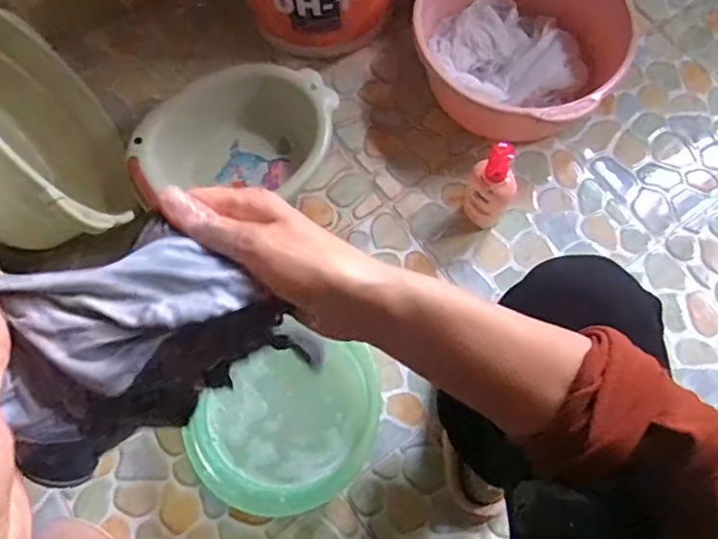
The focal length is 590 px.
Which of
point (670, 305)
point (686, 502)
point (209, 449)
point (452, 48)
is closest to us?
point (686, 502)

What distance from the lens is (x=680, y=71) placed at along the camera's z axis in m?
0.951

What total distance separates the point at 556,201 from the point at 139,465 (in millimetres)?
707

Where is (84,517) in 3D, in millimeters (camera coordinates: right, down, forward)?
(-350, 315, 787)

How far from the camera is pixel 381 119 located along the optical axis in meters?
0.994

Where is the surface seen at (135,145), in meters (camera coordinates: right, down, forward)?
(-0.322, -0.182, 0.869)

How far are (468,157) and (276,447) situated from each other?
0.508 m

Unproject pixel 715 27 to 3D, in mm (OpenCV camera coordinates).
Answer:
(613, -417, 972)

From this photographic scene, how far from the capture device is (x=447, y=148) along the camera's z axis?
3.074 feet

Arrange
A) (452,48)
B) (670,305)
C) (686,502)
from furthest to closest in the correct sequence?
(452,48), (670,305), (686,502)

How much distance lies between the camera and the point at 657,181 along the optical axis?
0.918 m

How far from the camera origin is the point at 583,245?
0.889 metres

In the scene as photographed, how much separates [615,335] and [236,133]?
74.1cm

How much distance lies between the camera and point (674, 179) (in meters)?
0.901

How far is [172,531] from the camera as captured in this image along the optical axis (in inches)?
30.46

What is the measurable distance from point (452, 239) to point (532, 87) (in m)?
0.281

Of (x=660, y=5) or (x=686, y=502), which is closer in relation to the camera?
(x=686, y=502)

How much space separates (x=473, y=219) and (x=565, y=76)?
0.273m

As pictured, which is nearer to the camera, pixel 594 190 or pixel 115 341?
pixel 115 341

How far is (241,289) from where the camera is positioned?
1.020 feet

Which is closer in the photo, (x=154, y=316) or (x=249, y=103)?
(x=154, y=316)

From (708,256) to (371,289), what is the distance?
757mm

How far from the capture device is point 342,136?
939 mm
